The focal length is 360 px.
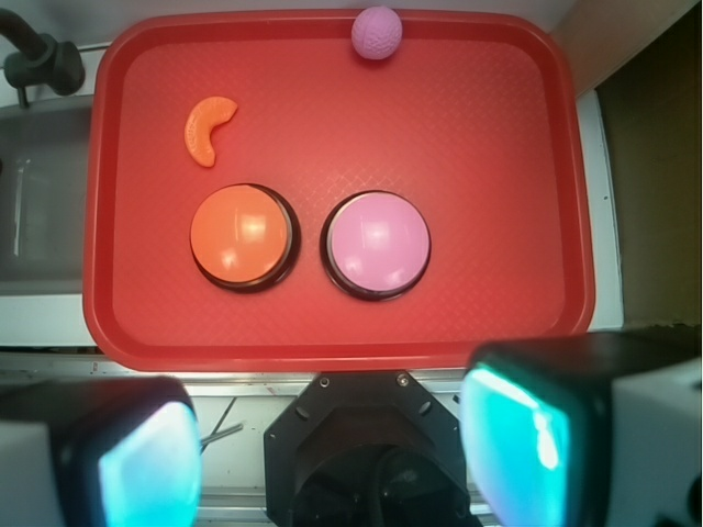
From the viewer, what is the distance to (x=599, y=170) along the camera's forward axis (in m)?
0.319

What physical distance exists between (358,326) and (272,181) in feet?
0.467

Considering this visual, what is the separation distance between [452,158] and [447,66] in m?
0.087

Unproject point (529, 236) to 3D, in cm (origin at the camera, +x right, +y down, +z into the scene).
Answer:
(16.9, -2.8, 30.7)

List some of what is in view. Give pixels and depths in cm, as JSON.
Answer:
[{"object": "orange button", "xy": [243, 235], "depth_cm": 27.8}, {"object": "pink button", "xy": [379, 243], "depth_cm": 27.5}]

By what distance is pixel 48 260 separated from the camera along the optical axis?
1.053ft

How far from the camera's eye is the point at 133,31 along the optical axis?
0.309m

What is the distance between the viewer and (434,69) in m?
0.316

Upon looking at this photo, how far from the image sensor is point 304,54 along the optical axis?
318 millimetres

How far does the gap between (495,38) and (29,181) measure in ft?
1.504

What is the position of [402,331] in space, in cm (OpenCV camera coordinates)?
(5.7, 5.2, 30.1)

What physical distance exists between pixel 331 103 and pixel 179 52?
0.149 metres

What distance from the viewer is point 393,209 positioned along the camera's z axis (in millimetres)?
276

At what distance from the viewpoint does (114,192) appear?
309 millimetres

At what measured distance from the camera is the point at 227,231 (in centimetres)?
27.8
